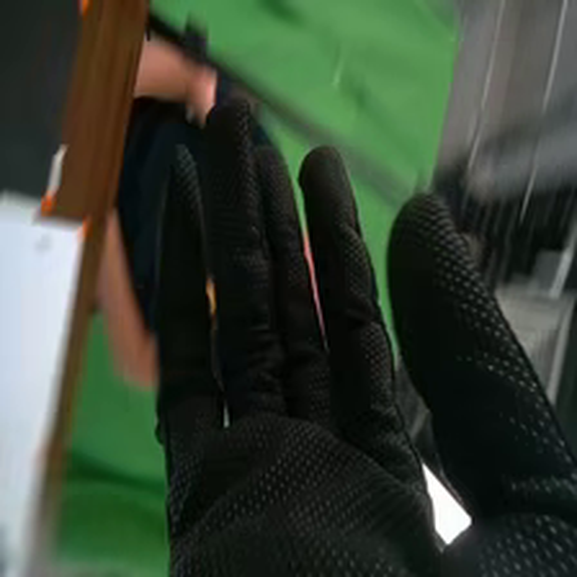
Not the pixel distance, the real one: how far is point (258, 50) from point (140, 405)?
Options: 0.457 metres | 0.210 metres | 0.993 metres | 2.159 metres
0.993 metres
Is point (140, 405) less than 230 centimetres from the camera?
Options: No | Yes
Yes
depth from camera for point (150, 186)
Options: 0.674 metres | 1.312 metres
0.674 metres
